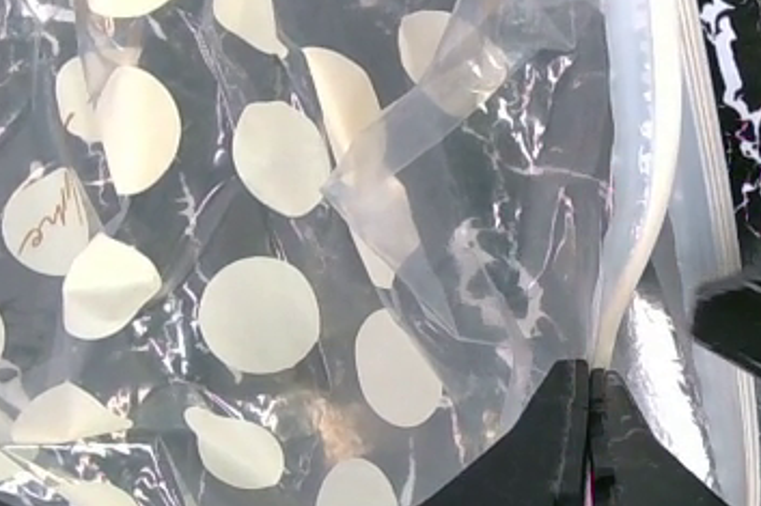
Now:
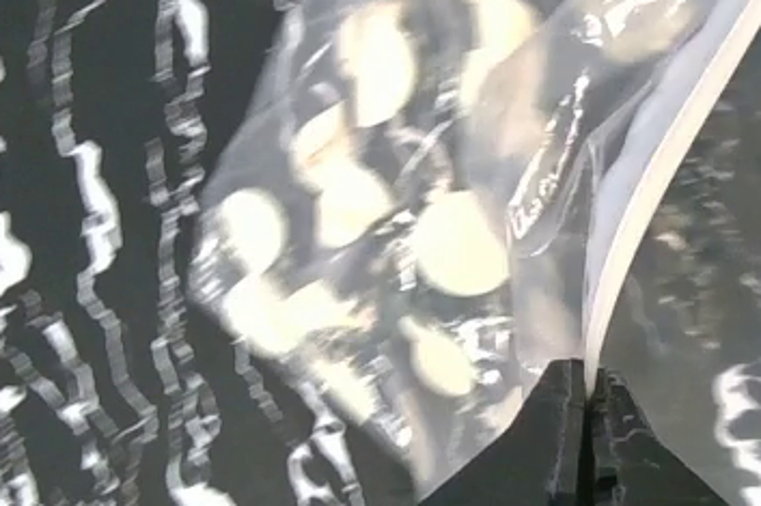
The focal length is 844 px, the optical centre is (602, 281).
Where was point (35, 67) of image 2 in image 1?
out of view
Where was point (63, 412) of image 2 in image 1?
out of view
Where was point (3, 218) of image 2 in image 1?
out of view
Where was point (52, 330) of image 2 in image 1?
out of view
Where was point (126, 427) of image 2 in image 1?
out of view
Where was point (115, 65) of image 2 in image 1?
out of view
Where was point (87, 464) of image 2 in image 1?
out of view
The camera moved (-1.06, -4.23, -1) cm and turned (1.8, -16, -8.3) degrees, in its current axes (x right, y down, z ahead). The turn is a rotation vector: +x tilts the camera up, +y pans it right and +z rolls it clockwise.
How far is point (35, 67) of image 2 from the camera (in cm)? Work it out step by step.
Match in image 1: out of view, so can't triangulate
Depth by eye ≈ 34.1 cm
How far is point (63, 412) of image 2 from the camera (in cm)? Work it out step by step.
Match in image 1: out of view, so can't triangulate
Depth by eye ≈ 34.3 cm
